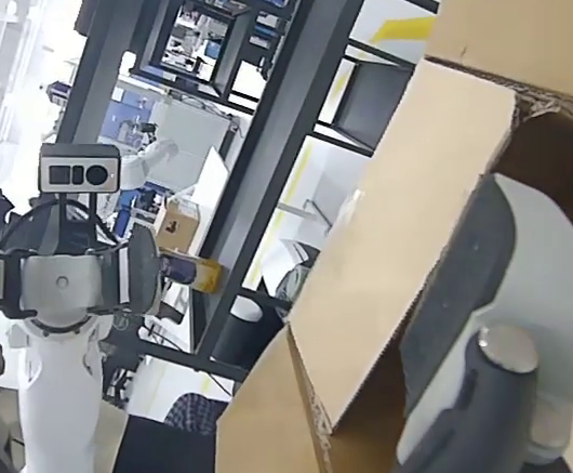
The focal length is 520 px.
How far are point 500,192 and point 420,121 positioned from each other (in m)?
0.249

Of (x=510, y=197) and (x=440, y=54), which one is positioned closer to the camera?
(x=510, y=197)

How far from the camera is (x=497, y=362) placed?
77 millimetres

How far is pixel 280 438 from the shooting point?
0.374m

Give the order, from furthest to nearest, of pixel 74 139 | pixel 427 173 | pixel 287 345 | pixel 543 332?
1. pixel 74 139
2. pixel 287 345
3. pixel 427 173
4. pixel 543 332

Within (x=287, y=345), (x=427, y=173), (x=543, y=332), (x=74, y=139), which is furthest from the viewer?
(x=74, y=139)

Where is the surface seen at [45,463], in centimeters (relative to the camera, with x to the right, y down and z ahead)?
(-23.9, 22.7, 53.1)

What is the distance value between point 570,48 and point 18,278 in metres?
0.350

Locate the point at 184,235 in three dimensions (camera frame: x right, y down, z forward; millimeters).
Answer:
(-348, 15, 1767)

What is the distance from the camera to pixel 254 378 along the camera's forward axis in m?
0.448

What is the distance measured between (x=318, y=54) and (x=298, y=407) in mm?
546

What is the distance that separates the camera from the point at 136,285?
0.348 metres

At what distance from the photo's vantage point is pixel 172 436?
3.133ft

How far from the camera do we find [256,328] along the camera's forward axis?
5.114 ft

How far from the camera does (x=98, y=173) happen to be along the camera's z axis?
405 millimetres

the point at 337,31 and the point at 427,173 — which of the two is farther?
the point at 337,31

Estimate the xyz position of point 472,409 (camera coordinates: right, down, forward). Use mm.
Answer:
(24, 23, 75)

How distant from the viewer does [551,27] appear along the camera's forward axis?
228 mm

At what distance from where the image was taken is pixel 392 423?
0.351 meters

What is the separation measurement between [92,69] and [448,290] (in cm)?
71.2

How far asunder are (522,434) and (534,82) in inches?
7.90

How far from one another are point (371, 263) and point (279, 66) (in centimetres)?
71.3
